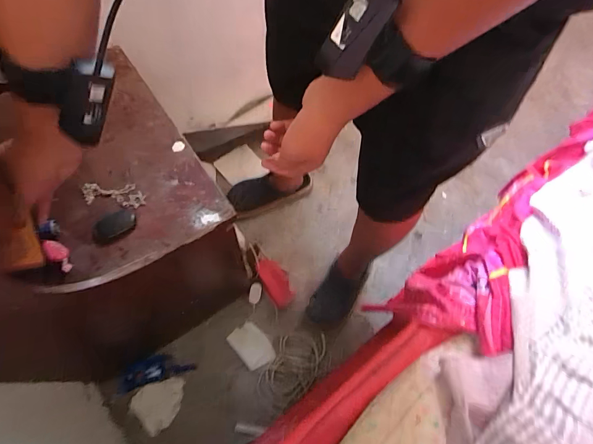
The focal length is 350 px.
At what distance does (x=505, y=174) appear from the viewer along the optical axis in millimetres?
1062

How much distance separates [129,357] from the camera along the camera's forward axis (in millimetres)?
794

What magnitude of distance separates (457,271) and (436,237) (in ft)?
1.572

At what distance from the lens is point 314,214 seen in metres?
1.009

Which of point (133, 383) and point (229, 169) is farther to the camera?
point (229, 169)

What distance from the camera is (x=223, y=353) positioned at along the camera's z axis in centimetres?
86.3

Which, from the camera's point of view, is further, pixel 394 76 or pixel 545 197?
pixel 545 197

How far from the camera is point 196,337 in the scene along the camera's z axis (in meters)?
0.869

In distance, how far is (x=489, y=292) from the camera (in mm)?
489

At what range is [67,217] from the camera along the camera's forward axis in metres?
0.498

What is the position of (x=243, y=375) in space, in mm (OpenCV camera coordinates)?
(-130, 372, 840)

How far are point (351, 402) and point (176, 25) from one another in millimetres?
814

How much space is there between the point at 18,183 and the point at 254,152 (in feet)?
2.421

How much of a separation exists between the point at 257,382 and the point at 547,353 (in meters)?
0.609

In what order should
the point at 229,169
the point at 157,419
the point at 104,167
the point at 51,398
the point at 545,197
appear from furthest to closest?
the point at 229,169 → the point at 157,419 → the point at 51,398 → the point at 545,197 → the point at 104,167

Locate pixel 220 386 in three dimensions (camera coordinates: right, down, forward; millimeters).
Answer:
(-183, 394, 828)

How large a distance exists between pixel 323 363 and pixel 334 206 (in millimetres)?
428

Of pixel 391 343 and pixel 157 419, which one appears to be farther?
pixel 157 419

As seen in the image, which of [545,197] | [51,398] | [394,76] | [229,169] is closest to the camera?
[394,76]

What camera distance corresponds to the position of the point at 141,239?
48.7 cm

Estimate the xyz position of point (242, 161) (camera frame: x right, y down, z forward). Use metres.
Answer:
(-0.166, -0.187, 1.064)

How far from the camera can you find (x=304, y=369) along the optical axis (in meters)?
0.846

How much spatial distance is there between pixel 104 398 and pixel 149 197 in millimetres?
520
